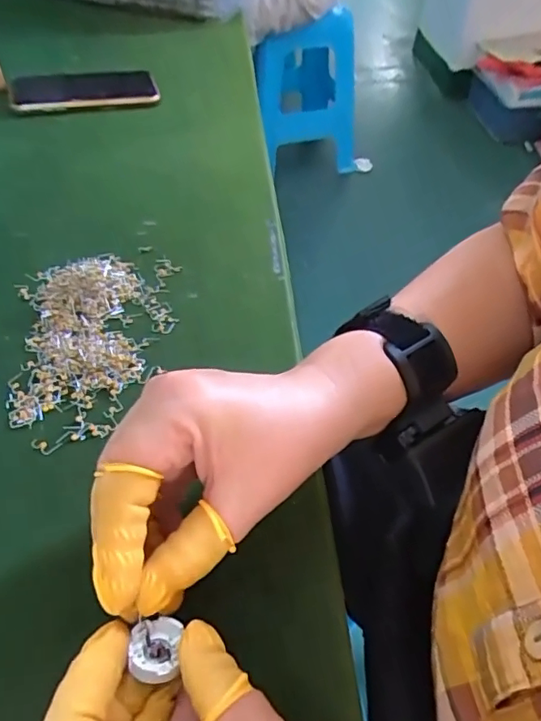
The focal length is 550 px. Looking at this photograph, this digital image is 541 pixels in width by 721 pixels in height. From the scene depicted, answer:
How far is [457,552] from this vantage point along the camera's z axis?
24.6 cm

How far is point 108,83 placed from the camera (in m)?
0.654

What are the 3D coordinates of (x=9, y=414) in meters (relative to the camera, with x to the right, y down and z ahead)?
(-0.149, 0.031, 0.316)

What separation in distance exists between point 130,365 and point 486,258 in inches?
8.53

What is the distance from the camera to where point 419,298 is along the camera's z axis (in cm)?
28.6

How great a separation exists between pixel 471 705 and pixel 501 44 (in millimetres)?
2638

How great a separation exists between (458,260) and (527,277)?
42mm

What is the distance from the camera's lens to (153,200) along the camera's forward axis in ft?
3.685

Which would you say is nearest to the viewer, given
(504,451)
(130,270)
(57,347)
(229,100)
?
(504,451)

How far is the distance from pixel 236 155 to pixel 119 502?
41.94 inches

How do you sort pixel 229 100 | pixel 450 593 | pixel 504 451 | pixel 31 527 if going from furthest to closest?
pixel 229 100, pixel 31 527, pixel 450 593, pixel 504 451

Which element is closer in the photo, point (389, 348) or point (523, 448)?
point (523, 448)

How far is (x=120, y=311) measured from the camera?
0.375m

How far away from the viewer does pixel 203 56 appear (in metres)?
0.847

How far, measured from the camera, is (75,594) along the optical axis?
0.247 meters

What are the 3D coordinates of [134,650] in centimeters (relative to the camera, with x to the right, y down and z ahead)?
(-5.0, 10.6, 20.1)

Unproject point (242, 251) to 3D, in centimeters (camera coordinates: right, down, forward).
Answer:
(-6.9, -27.5, 138.9)

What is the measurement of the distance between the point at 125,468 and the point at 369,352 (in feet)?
0.400

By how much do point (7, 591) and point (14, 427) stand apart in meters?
0.095

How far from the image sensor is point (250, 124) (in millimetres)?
1113

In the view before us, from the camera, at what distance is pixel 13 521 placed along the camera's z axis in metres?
0.269

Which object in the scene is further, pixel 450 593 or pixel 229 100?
pixel 229 100

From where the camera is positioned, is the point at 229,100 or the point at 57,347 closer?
the point at 57,347
